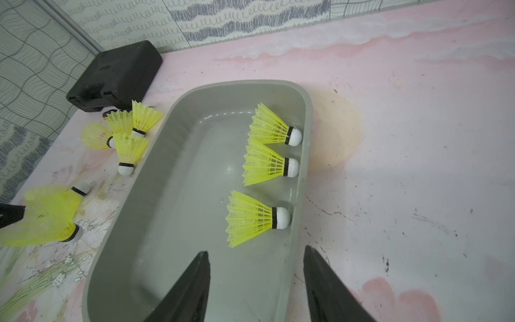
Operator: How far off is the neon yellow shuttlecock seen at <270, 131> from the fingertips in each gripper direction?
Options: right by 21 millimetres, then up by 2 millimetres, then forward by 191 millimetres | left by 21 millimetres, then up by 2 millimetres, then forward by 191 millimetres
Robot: right by 21 millimetres, then up by 2 millimetres, then forward by 191 millimetres
